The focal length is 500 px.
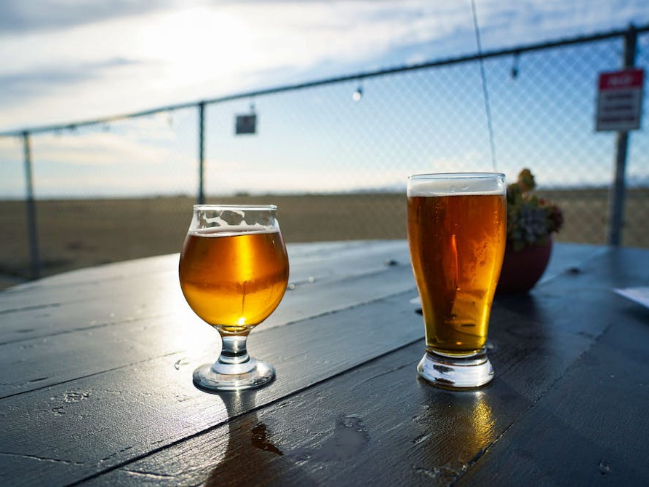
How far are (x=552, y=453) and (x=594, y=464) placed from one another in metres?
0.03

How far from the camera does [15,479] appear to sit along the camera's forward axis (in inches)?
13.6

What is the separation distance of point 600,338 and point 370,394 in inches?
15.9

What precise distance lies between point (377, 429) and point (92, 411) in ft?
0.87

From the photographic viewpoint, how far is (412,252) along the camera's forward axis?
61 centimetres

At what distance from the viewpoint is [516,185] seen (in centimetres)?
101

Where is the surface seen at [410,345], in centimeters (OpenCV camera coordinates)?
(12, 14, 67)

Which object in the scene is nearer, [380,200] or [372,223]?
[372,223]

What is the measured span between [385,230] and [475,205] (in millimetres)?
10470

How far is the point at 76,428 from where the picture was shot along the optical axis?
1.40 feet

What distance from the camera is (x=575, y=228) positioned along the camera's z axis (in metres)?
10.5

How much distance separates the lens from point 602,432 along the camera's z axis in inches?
16.6

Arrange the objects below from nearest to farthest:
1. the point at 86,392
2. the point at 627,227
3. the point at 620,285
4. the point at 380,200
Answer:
the point at 86,392 → the point at 620,285 → the point at 627,227 → the point at 380,200

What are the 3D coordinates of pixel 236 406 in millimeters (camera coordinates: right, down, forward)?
(-84, 155, 472)

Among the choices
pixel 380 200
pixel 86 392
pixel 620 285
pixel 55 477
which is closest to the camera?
pixel 55 477

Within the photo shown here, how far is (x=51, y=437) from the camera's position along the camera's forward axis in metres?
0.41

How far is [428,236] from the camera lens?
574 mm

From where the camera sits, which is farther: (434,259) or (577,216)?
(577,216)

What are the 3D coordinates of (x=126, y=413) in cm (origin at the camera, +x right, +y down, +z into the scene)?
(-18, 16, 46)

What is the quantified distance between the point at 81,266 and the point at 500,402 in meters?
7.38

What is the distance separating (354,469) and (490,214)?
0.33 metres

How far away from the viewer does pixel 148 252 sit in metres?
8.41

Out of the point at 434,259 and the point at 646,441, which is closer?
the point at 646,441
